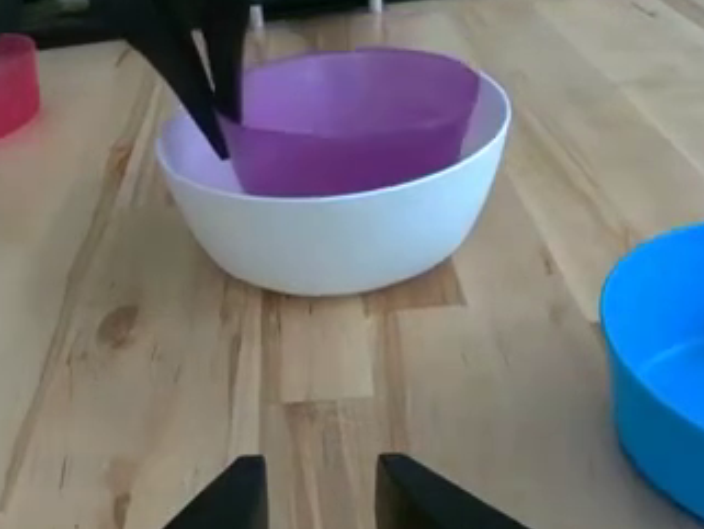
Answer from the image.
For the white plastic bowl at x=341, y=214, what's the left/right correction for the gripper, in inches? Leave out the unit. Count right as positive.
1
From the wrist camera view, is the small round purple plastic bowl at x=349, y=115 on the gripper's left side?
no
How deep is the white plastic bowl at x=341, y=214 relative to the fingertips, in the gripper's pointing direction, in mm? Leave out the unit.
190
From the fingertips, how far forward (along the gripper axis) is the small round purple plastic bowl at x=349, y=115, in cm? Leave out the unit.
32
